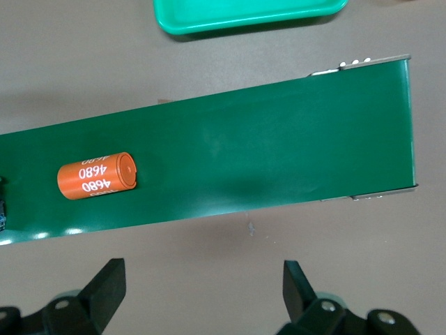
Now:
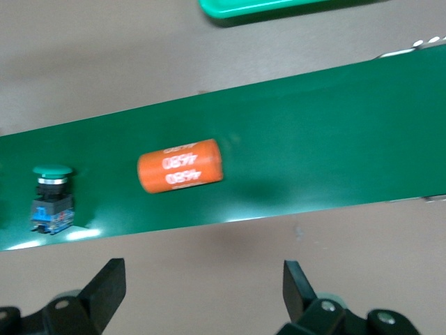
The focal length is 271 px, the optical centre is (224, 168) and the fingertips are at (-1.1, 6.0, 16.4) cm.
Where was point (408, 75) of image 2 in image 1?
[334, 91]
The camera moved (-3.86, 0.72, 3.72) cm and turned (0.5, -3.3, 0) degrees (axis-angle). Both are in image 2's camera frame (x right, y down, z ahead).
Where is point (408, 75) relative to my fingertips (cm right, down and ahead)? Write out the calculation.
Match in image 1: (334, 91)
Lens distortion: small
Without the rotation = (334, 91) rotated by (-0.5, 3.3, 0) degrees = (352, 92)
Parallax in x = 352 − 408 = -56 px
Pixels from centre = 352 − 224 = 128 px
Depth = (focal length × move right − pixels from centre × move ahead) ÷ parallax = (271 × (-3.86) − 128 × 3.72) ÷ (-56) = (-1046.06 − 476.16) ÷ (-56) = -1522.22 ÷ (-56) = 27.2 cm
Right of the camera ≈ 18.6 cm
Down from the camera ≈ -9.6 cm
From the fingertips = (right, down, depth) − fingertips = (18.6, -9.6, 27.2) − (-1.1, 6.0, 16.4) = (19.7, -15.6, 10.8) cm
Between the fingers? no
